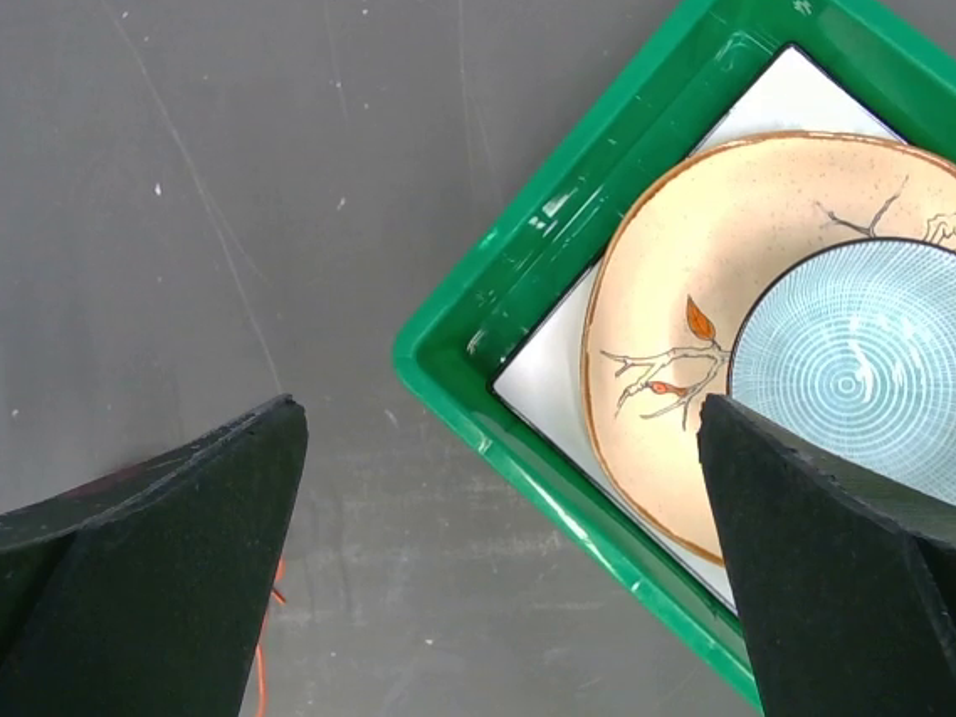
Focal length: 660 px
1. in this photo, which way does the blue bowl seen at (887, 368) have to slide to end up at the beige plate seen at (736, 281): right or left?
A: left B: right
A: left
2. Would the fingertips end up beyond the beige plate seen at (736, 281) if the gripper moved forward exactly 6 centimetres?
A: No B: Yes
A: No
